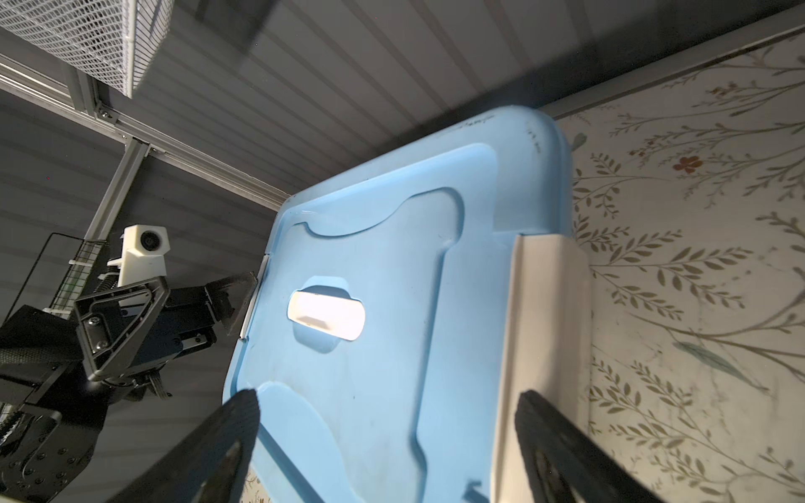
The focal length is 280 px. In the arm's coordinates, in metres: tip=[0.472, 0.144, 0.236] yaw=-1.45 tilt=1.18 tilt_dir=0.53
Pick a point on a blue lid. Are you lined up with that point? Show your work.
Blue lid: at (378, 409)
Where the gripper would land if lowered vertically: (453, 409)
Error right in the picture ≈ -0.046 m
Error up in the picture ≈ 0.003 m
Picture right, in the arm's axes = (cos(yaw), sin(yaw)) = (cos(-1.45), sin(-1.45)) = (0.121, -0.993)
Picture up, in the arm's axes = (-sin(yaw), cos(yaw)) = (0.993, 0.121)
Move = error right · picture right + error up · picture up = -0.046 · (0.121, -0.993) + 0.003 · (0.993, 0.121) = (-0.003, 0.046) m
New position = tip + move = (0.472, 0.144) + (-0.003, 0.046) = (0.469, 0.190) m
Distance to move = √((-0.003)² + 0.046²) = 0.046 m
Lined up (within 0.02 m)? 0.046 ≥ 0.02, so no
